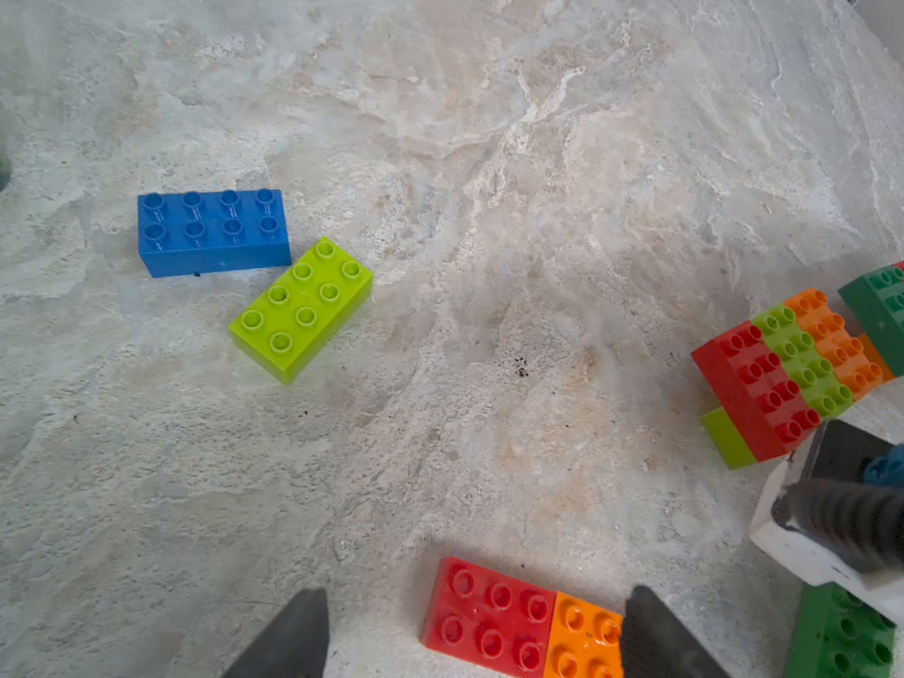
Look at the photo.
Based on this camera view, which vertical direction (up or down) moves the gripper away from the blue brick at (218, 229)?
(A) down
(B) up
A
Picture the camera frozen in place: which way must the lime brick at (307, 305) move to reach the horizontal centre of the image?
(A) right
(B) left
A
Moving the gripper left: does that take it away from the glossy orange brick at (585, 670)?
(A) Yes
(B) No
A
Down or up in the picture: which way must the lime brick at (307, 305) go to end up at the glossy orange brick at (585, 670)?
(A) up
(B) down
B
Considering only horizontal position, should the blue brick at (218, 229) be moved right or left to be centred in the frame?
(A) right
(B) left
A
